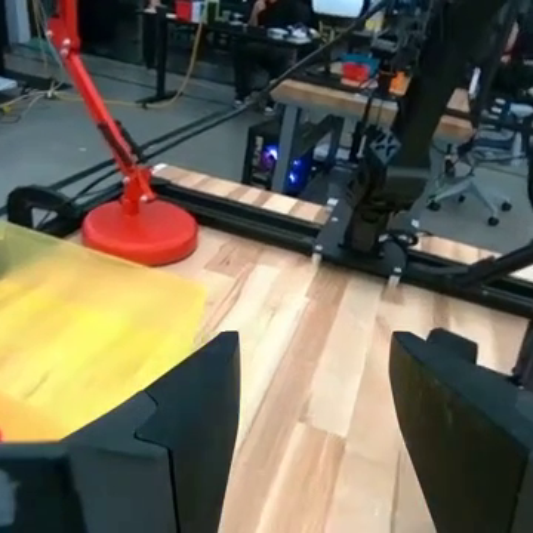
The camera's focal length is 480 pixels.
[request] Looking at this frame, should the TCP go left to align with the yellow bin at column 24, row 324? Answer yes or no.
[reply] yes
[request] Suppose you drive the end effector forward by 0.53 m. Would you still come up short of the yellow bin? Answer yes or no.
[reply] no
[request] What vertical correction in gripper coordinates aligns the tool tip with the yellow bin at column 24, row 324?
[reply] down 0.150 m
